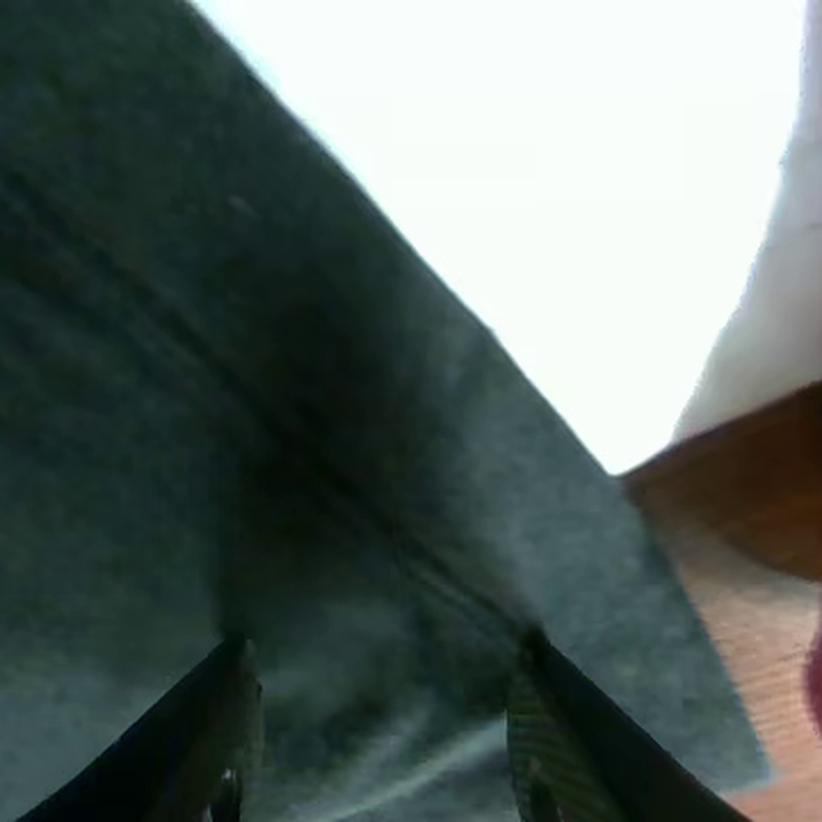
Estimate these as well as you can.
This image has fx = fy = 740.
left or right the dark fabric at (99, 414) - Left.
